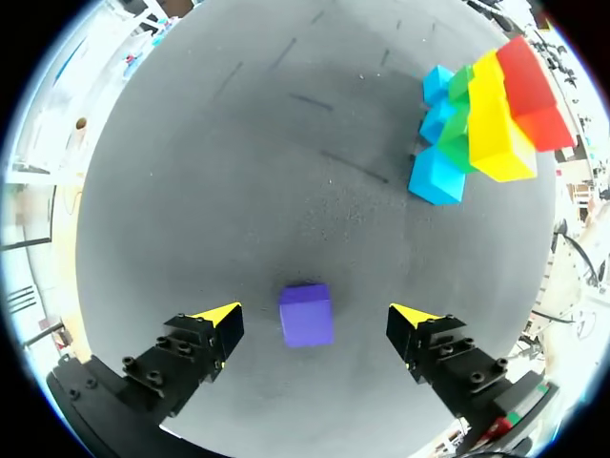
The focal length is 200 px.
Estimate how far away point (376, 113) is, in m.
0.130
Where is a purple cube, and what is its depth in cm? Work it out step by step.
Location: (305, 313)
Edge pixels: (280, 317), (332, 313)
Size in pixels = sqrt((332 - 280)**2 + (317 - 313)**2) = 52 px
Actual size ~ 3.0 cm
Distance = focal length * actual size / size in pixels = 200 * 3.0 / 52 = 11.5 cm
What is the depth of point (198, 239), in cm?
13.2
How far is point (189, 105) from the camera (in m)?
0.123
